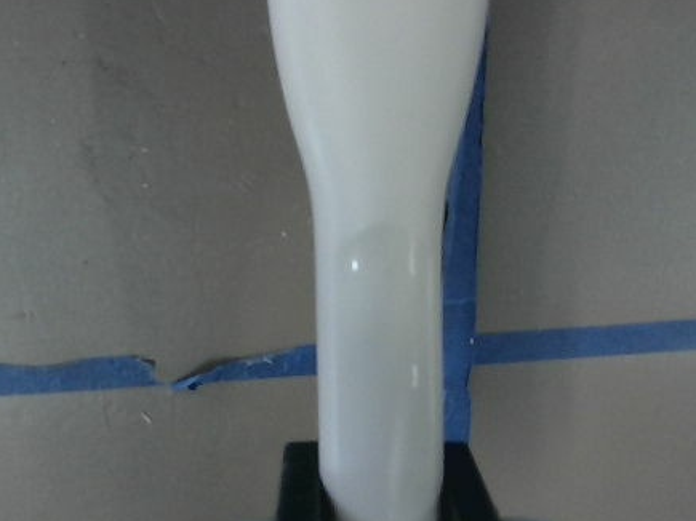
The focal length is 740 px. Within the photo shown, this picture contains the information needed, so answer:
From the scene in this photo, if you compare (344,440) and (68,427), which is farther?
(68,427)

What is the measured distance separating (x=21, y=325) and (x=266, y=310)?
0.210ft

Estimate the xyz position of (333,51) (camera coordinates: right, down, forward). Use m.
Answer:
(-0.002, -0.034, 0.117)

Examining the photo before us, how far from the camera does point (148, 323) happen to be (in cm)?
19.6

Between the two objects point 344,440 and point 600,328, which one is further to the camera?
point 600,328

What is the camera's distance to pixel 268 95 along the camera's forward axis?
175 millimetres

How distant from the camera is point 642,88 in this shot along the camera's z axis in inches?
7.23

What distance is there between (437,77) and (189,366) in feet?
0.383

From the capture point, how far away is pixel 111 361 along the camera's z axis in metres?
0.200

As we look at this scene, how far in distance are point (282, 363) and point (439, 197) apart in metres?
0.093

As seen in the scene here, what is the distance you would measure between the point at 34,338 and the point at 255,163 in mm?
76

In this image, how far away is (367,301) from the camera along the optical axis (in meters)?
0.127

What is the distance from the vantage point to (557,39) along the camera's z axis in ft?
0.579

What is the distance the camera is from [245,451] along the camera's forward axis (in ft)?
0.707

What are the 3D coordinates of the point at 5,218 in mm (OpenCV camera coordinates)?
(-85, -10, 181)

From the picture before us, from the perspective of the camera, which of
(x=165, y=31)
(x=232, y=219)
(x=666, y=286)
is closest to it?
(x=165, y=31)

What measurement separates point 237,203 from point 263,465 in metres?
0.081

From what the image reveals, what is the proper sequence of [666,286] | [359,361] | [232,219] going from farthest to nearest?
1. [666,286]
2. [232,219]
3. [359,361]

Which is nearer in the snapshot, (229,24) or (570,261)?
(229,24)

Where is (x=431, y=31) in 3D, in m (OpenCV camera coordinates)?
(0.013, -0.037, 0.117)

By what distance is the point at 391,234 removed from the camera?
124 millimetres

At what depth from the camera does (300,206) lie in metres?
0.187

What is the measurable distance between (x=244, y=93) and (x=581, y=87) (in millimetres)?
83
